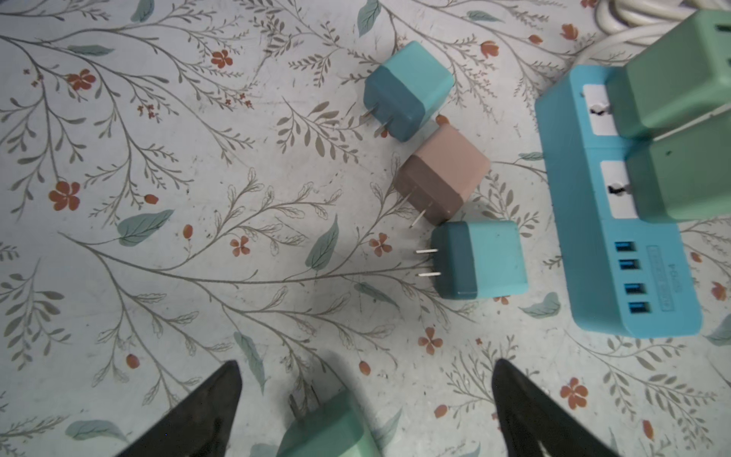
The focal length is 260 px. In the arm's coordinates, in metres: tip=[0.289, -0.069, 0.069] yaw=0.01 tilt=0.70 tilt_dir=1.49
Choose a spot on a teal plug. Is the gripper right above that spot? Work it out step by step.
Teal plug: pixel (476, 250)
Going straight down, the gripper lands at: (355, 345)
Offset right in the picture ≈ 0.064 m
Offset up in the picture ≈ 0.049 m
Picture right, in the arm's axes = (cos(yaw), sin(yaw)) = (cos(0.01), sin(0.01)) = (1.000, 0.010)
Picture up, in the arm's axes = (-sin(yaw), cos(yaw)) = (-0.010, 1.000)
Move = offset right × picture right + offset up × picture up = 0.064 × (1.000, 0.010) + 0.049 × (-0.010, 1.000) = (0.064, 0.050) m
New position = tip + move = (0.289, -0.069) + (0.064, 0.050) = (0.353, -0.019) m
Length of the move = √(0.064² + 0.050²) = 0.081 m
Lined up (within 0.02 m)? 0.081 ≥ 0.02, so no
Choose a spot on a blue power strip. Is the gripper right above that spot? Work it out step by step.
Blue power strip: pixel (625, 264)
Going straight down, the gripper lands at: (355, 345)
Offset right in the picture ≈ 0.152 m
Offset up in the picture ≈ 0.042 m
Picture right, in the arm's axes = (cos(yaw), sin(yaw)) = (cos(0.01), sin(0.01)) = (1.000, 0.010)
Picture up, in the arm's axes = (-sin(yaw), cos(yaw)) = (-0.010, 1.000)
Move = offset right × picture right + offset up × picture up = 0.152 × (1.000, 0.010) + 0.042 × (-0.010, 1.000) = (0.152, 0.044) m
New position = tip + move = (0.289, -0.069) + (0.152, 0.044) = (0.441, -0.025) m
Length of the move = √(0.152² + 0.044²) = 0.158 m
Lined up (within 0.02 m)? 0.158 ≥ 0.02, so no
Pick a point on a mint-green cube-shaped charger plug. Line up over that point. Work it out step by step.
Mint-green cube-shaped charger plug: pixel (331, 432)
Going straight down, the gripper lands at: (355, 345)
Offset right in the picture ≈ -0.013 m
Offset up in the picture ≈ -0.031 m
Picture right, in the arm's axes = (cos(yaw), sin(yaw)) = (cos(0.01), sin(0.01)) = (1.000, 0.010)
Picture up, in the arm's axes = (-sin(yaw), cos(yaw)) = (-0.010, 1.000)
Move = offset right × picture right + offset up × picture up = -0.013 × (1.000, 0.010) + (-0.031) × (-0.010, 1.000) = (-0.013, -0.031) m
New position = tip + move = (0.289, -0.069) + (-0.013, -0.031) = (0.276, -0.100) m
Length of the move = √((-0.013)² + (-0.031)²) = 0.034 m
Lined up before the move (within 0.02 m)? 0.034 ≥ 0.02, so no
